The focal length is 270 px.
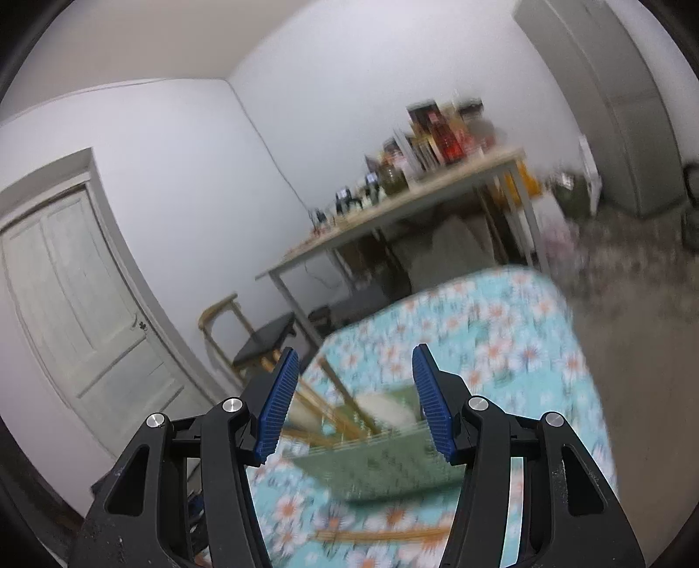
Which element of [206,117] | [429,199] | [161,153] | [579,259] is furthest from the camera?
[206,117]

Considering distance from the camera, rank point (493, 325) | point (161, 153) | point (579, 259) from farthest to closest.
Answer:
point (161, 153) → point (579, 259) → point (493, 325)

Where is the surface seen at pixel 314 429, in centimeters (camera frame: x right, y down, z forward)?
(-5.1, 16.8, 28.4)

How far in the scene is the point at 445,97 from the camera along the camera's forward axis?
5.079 ft

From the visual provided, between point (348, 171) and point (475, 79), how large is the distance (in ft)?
4.31

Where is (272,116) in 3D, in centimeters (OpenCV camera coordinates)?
(-80.2, -160.8, 207.5)

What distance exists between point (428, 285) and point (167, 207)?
1622 mm

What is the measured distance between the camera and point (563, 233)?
44.50 inches

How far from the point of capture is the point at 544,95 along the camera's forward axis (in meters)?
1.23

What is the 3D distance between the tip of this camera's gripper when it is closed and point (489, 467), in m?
0.09

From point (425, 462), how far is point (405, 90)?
7.218ft

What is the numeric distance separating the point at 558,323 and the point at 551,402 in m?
0.16

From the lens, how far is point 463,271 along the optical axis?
135.1 centimetres

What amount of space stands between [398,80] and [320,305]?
1.95 metres

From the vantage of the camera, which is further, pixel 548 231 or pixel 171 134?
pixel 171 134

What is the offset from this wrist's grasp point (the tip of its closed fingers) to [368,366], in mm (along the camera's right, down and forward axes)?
(23, 127, 409)

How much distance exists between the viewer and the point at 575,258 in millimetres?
1112

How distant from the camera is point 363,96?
174.7 centimetres

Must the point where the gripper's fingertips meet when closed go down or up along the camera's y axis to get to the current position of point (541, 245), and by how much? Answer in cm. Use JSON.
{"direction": "up", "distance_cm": 17.5}

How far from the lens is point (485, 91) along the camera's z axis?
1.41 m

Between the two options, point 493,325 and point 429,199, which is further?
point 429,199

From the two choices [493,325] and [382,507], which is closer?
[382,507]

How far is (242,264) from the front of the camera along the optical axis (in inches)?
67.73

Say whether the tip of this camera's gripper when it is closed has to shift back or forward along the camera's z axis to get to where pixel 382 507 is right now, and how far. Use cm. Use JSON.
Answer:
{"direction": "forward", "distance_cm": 11.6}

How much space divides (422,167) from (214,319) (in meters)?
1.40

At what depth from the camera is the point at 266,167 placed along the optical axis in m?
2.19

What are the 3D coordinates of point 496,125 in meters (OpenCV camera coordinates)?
(1.018, -1.188, 1.518)
